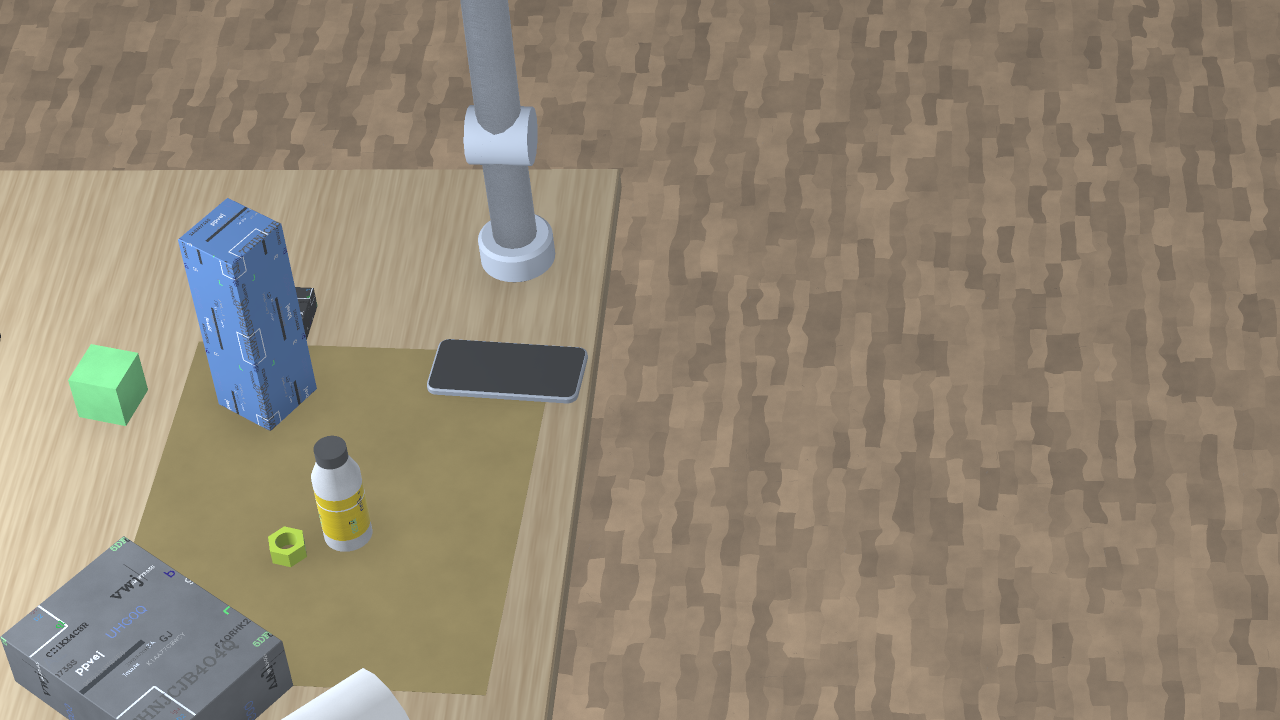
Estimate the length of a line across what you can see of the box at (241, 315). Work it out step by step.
Real span ≈ 9.5 cm
Endpoints: (200, 326), (297, 302)
Apparent span = √((297 - 200)² + (326 - 302)²) = 100 px
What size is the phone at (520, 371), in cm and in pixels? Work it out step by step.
Real span ≈ 14.9 cm
Endpoints: (432, 366), (582, 376)
Apparent span = √((582 - 432)² + (376 - 366)²) = 150 px
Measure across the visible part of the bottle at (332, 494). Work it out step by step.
Real span ≈ 4.4 cm
Endpoints: (315, 498), (363, 488)
Apparent span = √((363 - 315)² + (498 - 488)²) = 49 px
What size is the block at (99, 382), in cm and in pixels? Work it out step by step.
Real span ≈ 7.7 cm
Endpoints: (70, 377), (146, 392)
Apparent span = √((146 - 70)² + (392 - 377)²) = 77 px
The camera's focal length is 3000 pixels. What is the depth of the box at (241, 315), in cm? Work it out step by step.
Distance = focal length · real span / apparent span = 3000 · 9.5 / 100 = 285.0 cm
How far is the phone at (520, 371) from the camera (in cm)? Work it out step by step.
Distance = focal length · real span / apparent span = 3000 · 14.9 / 150 = 298.0 cm
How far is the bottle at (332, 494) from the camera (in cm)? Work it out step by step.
Distance = focal length · real span / apparent span = 3000 · 4.4 / 49 = 269.4 cm
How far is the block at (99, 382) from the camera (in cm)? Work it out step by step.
Distance = focal length · real span / apparent span = 3000 · 7.7 / 77 = 300.0 cm
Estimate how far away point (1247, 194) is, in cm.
426.2
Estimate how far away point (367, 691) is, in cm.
225.9
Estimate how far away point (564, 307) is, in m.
2.996
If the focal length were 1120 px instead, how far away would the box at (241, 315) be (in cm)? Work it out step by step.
Distance = focal length · real span / apparent span = 1120 · 9.5 / 100 = 106.4 cm
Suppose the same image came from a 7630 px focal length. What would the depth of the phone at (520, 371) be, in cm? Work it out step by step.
Distance = focal length · real span / apparent span = 7630 · 14.9 / 150 = 757.9 cm
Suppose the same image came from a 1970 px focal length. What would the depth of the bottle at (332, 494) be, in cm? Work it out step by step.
Distance = focal length · real span / apparent span = 1970 · 4.4 / 49 = 176.9 cm
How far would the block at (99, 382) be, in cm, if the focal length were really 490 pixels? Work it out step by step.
Distance = focal length · real span / apparent span = 490 · 7.7 / 77 = 49.0 cm
